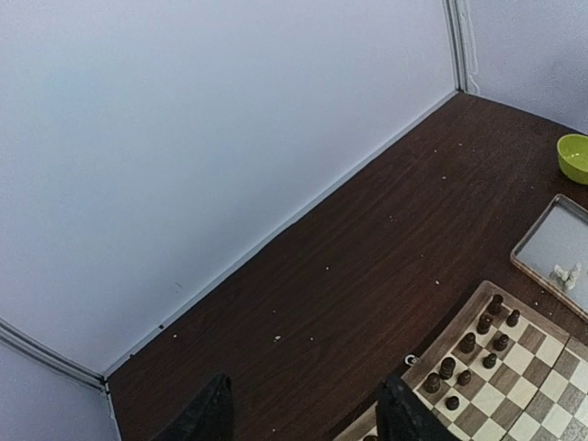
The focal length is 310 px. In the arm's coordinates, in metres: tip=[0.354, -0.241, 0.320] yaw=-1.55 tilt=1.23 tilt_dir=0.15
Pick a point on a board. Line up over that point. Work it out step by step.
Board: pixel (527, 399)
Going straight down, the gripper lands: below the picture
Offset right in the picture ≈ 0.162 m
Offset up in the picture ≈ 0.014 m
Picture right, in the arm's axes = (cos(yaw), sin(yaw)) = (cos(-1.55), sin(-1.55)) = (0.021, -1.000)
Picture up, in the arm's axes = (-sin(yaw), cos(yaw)) = (1.000, 0.021)
Move = offset right · picture right + offset up · picture up = 0.162 · (0.021, -1.000) + 0.014 · (1.000, 0.021) = (0.017, -0.162) m
New position = tip + move = (0.354, -0.241) + (0.017, -0.162) = (0.371, -0.403) m
Distance to move = √(0.017² + (-0.162)²) = 0.163 m
Lined up to begin with (within 0.02 m)? 0.163 ≥ 0.02, so no
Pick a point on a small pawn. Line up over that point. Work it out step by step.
Small pawn: pixel (513, 319)
Going straight down, the gripper lands: below the picture
Offset right in the picture ≈ 0.169 m
Offset up in the picture ≈ 0.112 m
Picture right, in the arm's axes = (cos(yaw), sin(yaw)) = (cos(-1.55), sin(-1.55)) = (0.021, -1.000)
Picture up, in the arm's axes = (-sin(yaw), cos(yaw)) = (1.000, 0.021)
Move = offset right · picture right + offset up · picture up = 0.169 · (0.021, -1.000) + 0.112 · (1.000, 0.021) = (0.116, -0.167) m
New position = tip + move = (0.354, -0.241) + (0.116, -0.167) = (0.470, -0.408) m
Distance to move = √(0.116² + (-0.167)²) = 0.203 m
Lined up to begin with (within 0.02 m)? 0.203 ≥ 0.02, so no
